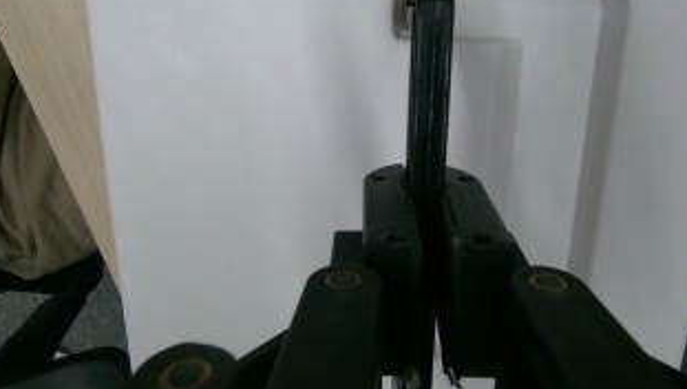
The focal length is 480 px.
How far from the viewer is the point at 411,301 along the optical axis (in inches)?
3.17

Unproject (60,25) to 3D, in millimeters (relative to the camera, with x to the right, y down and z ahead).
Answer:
(-189, -114, 324)

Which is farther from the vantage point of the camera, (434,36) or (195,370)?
(434,36)

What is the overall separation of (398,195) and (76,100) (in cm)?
31.9

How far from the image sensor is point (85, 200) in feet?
1.19

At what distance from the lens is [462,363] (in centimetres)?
8.0

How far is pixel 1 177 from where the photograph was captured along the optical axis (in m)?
0.44

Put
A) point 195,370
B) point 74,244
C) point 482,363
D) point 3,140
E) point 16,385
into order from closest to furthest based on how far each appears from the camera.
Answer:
point 195,370, point 482,363, point 16,385, point 3,140, point 74,244

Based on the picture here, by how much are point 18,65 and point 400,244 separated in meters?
0.36

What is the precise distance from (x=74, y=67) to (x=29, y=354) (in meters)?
0.33

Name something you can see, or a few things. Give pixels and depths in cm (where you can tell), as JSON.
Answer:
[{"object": "handle", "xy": [431, 69], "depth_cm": 8.5}, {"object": "lid", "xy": [235, 102]}]

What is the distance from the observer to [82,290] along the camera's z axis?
1.967ft

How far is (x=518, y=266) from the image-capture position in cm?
7.6

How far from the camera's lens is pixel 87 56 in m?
0.33

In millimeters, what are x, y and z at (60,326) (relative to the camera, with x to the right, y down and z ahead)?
(-321, 149, 569)

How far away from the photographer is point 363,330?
0.210ft

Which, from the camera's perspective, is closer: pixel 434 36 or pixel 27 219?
pixel 434 36
